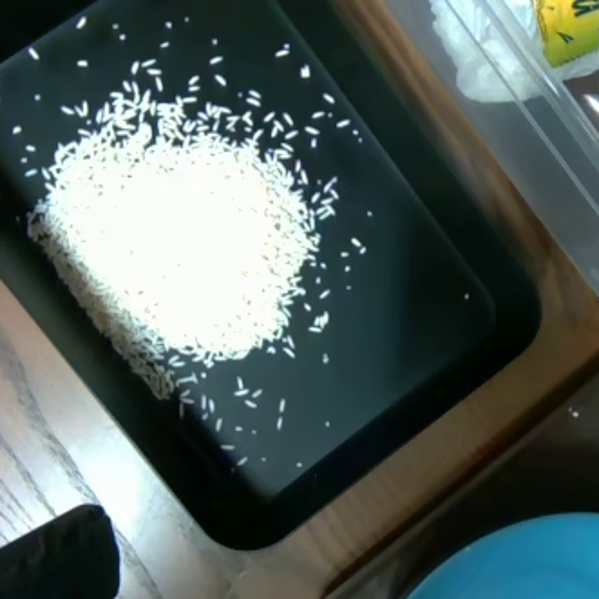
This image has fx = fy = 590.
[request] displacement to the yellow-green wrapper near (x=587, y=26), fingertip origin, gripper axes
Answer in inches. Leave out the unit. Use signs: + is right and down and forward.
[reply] (3.8, -3.1, 9.5)
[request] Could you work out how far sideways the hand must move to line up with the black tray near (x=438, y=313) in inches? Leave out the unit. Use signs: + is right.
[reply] 1.1
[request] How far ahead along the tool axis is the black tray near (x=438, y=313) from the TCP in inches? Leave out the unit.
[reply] 8.3
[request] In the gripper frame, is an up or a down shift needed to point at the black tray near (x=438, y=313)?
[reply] down
